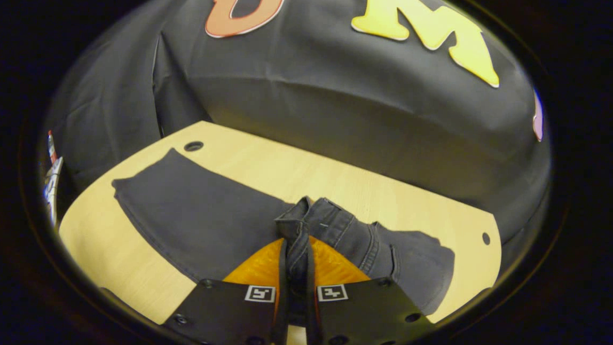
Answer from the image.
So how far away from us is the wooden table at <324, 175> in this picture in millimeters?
356 mm
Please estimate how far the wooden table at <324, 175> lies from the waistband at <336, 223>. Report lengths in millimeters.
173 mm
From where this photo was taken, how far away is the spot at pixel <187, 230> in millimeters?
179 mm
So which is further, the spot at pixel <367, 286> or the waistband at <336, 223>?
the waistband at <336, 223>
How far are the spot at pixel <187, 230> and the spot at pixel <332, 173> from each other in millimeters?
297 mm
